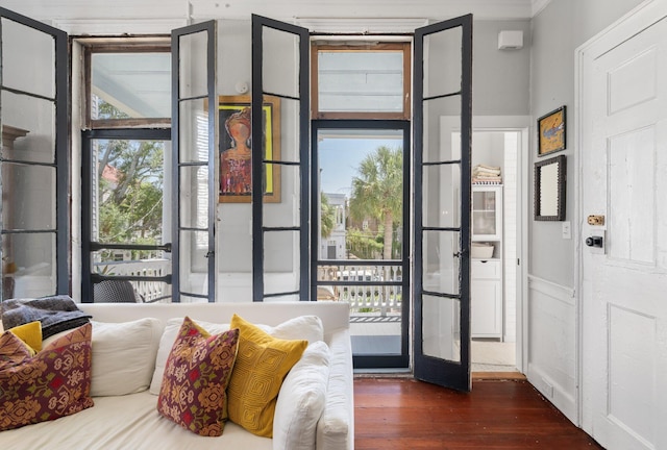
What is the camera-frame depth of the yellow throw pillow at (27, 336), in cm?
176.7
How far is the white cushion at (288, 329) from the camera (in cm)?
187.1
